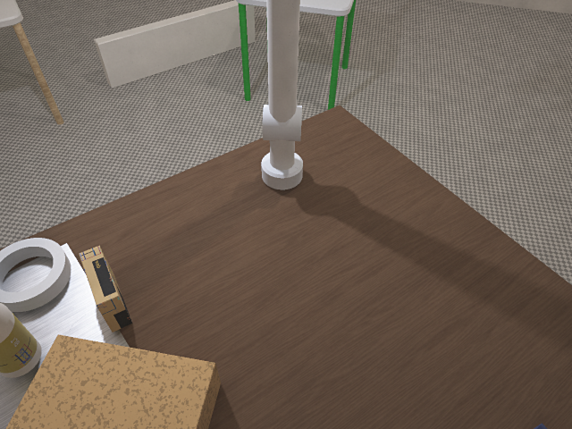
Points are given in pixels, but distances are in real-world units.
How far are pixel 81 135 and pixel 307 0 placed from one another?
3.433ft

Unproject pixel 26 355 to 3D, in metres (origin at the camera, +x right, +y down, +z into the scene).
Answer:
(-0.307, 0.166, 0.532)

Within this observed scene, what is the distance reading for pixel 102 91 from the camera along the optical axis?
2060mm

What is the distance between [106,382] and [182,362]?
0.265 feet

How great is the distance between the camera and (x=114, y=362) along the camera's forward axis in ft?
1.62

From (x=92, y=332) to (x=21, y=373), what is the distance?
0.09m

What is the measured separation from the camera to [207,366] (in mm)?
493

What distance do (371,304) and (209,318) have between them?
219 millimetres

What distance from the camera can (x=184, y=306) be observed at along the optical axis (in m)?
0.61

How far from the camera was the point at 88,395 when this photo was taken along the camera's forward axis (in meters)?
0.47

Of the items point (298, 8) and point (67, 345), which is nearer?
point (67, 345)

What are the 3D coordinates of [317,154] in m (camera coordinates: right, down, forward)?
(0.058, -0.110, 0.818)

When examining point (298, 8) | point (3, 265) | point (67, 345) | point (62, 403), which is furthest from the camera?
point (3, 265)

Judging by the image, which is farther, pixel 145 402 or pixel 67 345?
pixel 67 345

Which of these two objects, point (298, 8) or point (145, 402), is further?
point (298, 8)

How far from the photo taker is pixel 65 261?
2.061 feet

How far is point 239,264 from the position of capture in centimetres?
65.5

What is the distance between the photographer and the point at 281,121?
664 millimetres

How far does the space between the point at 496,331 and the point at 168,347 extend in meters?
0.43

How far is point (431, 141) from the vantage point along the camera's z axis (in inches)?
72.87

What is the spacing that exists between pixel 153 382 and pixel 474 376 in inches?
14.91

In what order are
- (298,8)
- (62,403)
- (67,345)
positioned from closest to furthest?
(62,403)
(67,345)
(298,8)

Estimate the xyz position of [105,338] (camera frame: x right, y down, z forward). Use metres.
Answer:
(-0.231, 0.159, 0.577)
